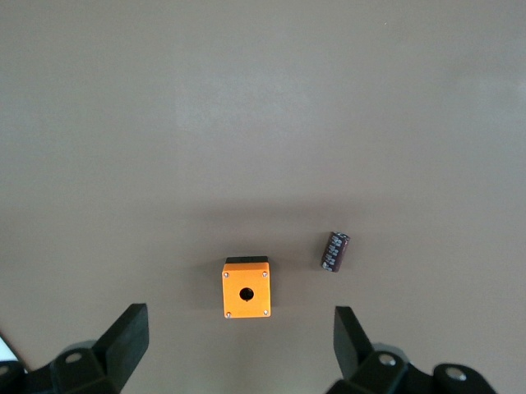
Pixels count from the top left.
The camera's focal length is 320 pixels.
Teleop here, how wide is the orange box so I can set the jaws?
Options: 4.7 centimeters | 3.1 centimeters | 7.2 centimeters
7.2 centimeters
